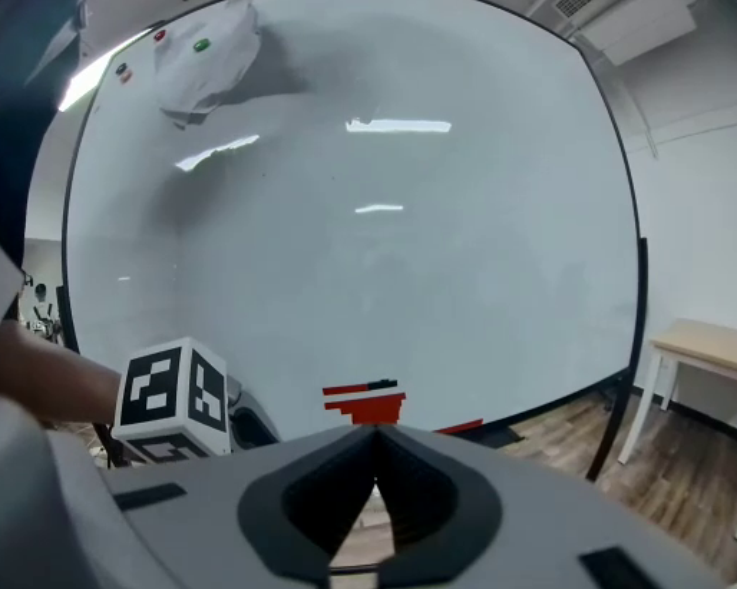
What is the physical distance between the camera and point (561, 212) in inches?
10.46

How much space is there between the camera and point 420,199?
0.248 meters

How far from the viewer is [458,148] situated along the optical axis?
248 mm

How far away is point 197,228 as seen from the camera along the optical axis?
230mm

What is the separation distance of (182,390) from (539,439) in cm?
157.5

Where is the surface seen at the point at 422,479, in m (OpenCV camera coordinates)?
(0.018, 0.063, 0.057)

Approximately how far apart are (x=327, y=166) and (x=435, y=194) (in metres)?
0.131

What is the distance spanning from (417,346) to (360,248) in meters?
0.135

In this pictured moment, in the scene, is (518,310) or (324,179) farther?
(518,310)

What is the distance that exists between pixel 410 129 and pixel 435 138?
0.033 metres

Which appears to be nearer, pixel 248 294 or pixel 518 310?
pixel 248 294

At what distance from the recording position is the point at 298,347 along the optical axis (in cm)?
24.5

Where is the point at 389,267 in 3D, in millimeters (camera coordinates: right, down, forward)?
(24, -32, 249)

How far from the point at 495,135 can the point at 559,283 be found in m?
0.240

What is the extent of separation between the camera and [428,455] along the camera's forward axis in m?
0.062

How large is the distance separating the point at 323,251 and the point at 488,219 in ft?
0.692

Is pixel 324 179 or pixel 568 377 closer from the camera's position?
pixel 324 179

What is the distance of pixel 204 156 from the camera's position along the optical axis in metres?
0.225

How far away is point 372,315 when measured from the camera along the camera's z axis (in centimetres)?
25.0

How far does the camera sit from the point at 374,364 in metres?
0.252

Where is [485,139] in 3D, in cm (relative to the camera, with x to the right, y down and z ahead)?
(15.9, -22.0, 25.0)
